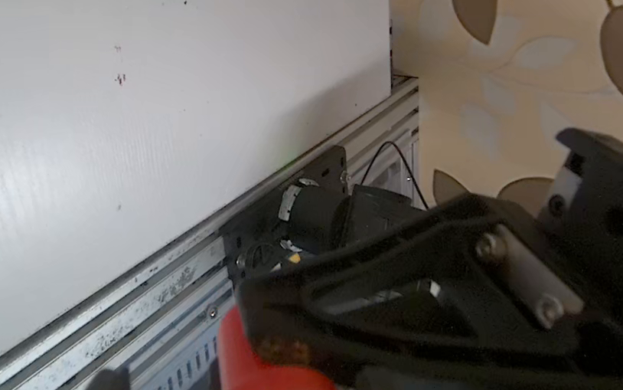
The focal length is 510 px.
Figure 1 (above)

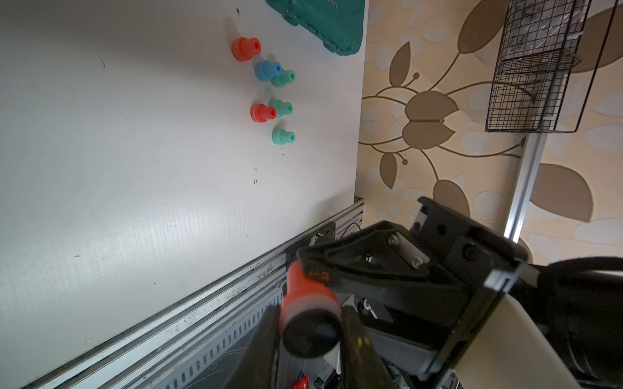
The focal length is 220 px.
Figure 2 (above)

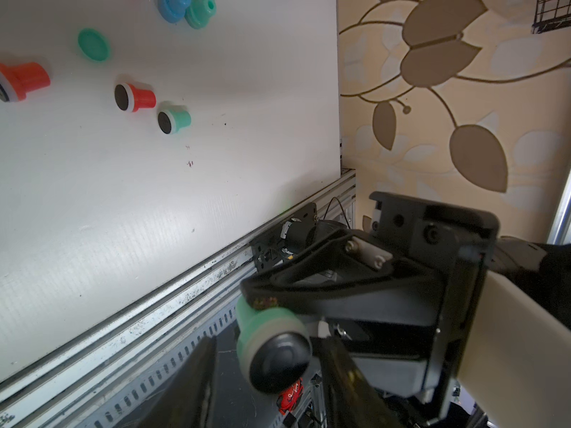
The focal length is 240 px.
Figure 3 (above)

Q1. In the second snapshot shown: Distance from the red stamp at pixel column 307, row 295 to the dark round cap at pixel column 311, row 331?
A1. 0.012 meters

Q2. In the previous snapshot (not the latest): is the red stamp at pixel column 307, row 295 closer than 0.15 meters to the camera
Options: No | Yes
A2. Yes

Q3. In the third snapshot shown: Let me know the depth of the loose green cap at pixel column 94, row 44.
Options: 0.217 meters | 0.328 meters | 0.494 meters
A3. 0.217 meters

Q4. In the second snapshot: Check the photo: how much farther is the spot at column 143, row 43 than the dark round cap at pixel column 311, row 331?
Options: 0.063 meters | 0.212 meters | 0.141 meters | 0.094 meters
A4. 0.141 meters

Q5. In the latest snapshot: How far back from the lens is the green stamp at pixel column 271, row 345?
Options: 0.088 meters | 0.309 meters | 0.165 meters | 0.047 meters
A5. 0.088 meters

